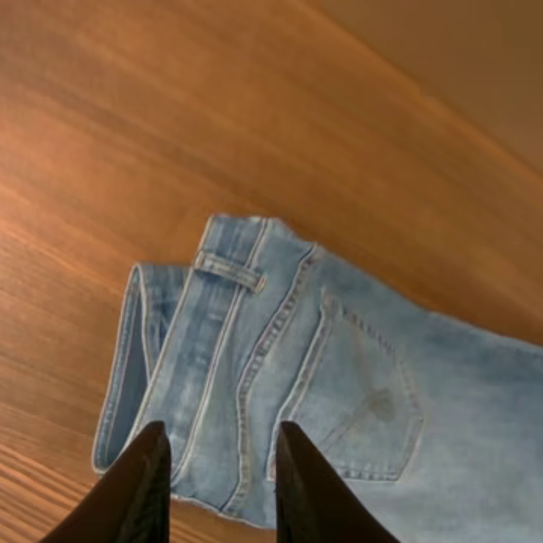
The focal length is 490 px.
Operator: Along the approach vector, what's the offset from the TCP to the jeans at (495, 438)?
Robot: Approximately 10.4 inches
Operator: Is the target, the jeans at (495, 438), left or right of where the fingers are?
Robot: Right
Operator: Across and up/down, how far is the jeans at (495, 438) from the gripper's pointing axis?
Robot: Right 9.7 inches; down 10.3 inches
